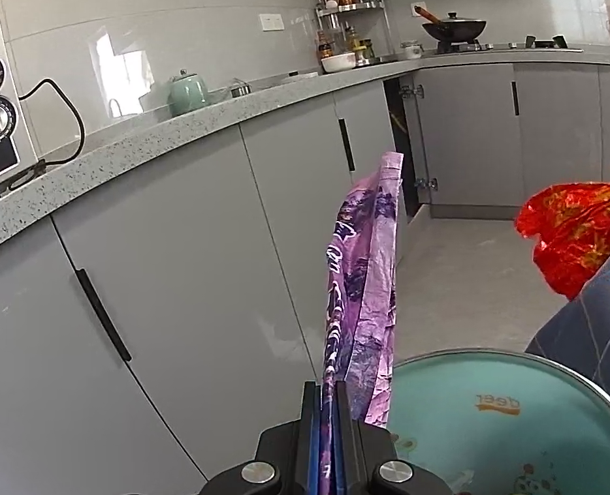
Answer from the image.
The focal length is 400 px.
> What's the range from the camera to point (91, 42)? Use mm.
About 967 millimeters
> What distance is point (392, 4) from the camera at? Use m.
About 1.975 meters
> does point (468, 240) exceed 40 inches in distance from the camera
Yes
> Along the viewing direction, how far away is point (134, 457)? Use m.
About 0.511 meters
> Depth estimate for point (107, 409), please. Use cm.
About 48.1 centimeters
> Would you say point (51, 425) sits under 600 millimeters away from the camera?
Yes
